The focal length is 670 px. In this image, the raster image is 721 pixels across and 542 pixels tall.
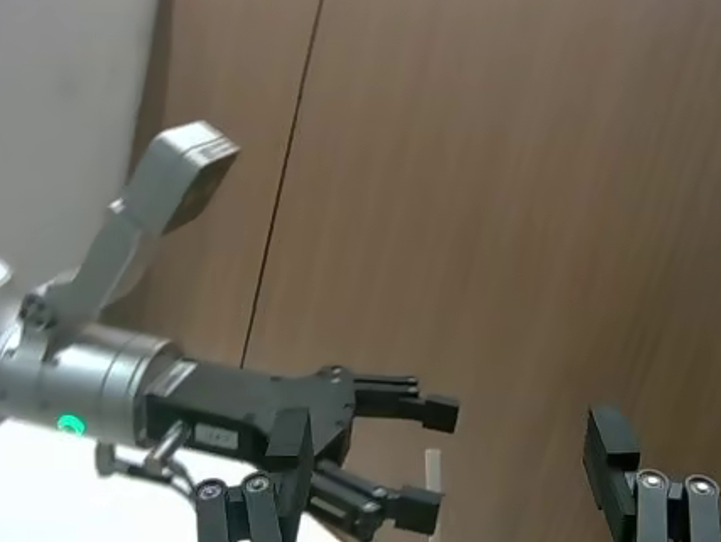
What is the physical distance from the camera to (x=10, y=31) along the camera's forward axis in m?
0.83

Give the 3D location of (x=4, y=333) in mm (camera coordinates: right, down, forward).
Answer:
(-175, 31, 338)

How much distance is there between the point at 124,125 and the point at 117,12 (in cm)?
15.0

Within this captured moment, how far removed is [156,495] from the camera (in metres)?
0.65

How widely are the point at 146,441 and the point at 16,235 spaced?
2.299 ft

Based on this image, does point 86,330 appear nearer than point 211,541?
No

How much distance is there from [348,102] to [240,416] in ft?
1.36

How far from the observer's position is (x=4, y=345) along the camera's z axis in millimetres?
336

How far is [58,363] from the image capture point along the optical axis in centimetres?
33.0

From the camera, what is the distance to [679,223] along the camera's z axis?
42.1cm

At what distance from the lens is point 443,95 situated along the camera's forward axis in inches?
22.33

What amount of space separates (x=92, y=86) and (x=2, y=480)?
52.8 cm

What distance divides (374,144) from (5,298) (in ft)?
1.20

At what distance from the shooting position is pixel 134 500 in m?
0.64

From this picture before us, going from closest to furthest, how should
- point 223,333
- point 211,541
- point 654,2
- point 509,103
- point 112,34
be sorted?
1. point 211,541
2. point 654,2
3. point 509,103
4. point 223,333
5. point 112,34

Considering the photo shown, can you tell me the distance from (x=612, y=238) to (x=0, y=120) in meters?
0.77

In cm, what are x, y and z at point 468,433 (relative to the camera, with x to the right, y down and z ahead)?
(9.0, 13.4, 54.1)

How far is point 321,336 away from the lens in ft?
2.23

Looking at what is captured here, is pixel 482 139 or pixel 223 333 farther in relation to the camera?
pixel 223 333

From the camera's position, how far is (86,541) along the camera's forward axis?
0.57 m

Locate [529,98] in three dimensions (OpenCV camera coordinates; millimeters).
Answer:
(130, -133, 505)

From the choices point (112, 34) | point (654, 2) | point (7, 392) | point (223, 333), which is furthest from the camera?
point (112, 34)

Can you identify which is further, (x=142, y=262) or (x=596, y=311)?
(x=596, y=311)
